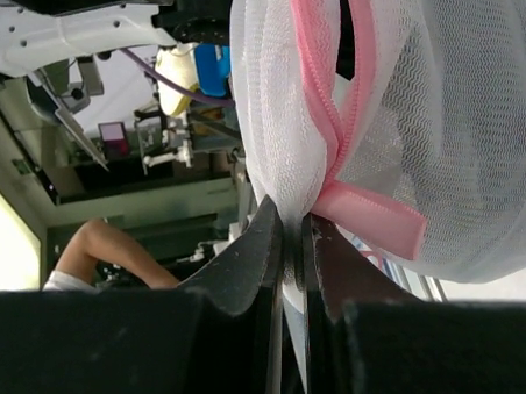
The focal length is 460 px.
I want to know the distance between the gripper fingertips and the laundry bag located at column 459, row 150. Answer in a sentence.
The laundry bag located at column 459, row 150 is located 56 millimetres from the end effector's fingertips.
